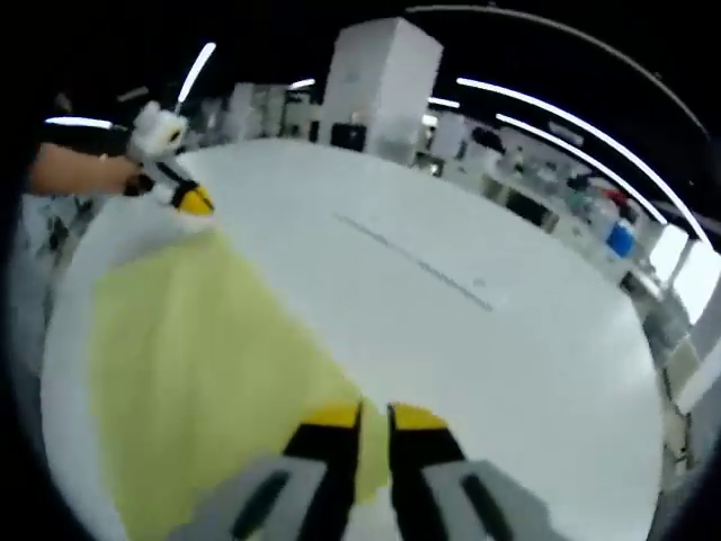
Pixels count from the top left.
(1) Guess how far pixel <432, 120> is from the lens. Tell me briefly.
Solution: About 439.2 cm.
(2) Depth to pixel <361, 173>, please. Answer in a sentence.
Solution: The camera is 65.1 cm from pixel <361, 173>.
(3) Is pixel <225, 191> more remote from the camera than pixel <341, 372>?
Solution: Yes
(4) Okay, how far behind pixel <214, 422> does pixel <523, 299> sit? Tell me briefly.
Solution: 17.1 cm more distance.
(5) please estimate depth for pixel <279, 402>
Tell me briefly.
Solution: About 13.4 cm from the camera.
